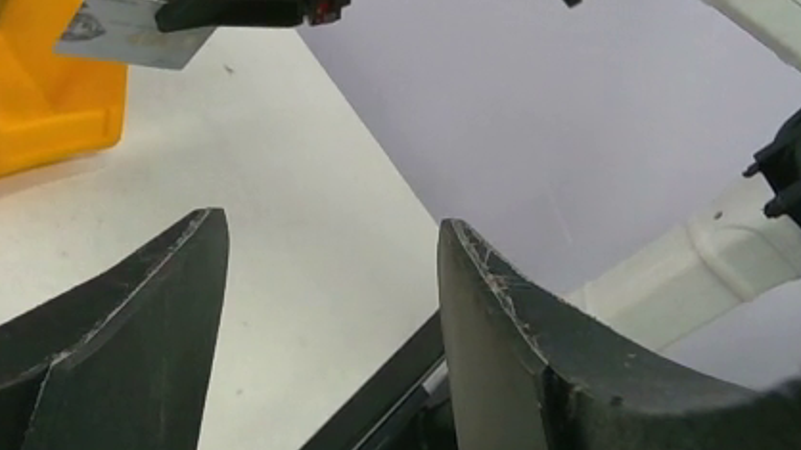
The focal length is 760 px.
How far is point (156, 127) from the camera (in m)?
0.621
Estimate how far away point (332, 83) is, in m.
0.911
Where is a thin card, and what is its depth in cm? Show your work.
Pixel: (114, 27)
Opposite edges: (71, 20), (206, 40)
Apparent span = sqrt((206 - 71)^2 + (40 - 20)^2) = 136 px
Real span: about 7.9 cm
Distance = focal length * real span / apparent span = 760 * 7.9 / 136 = 44.1 cm
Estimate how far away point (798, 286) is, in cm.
76.6
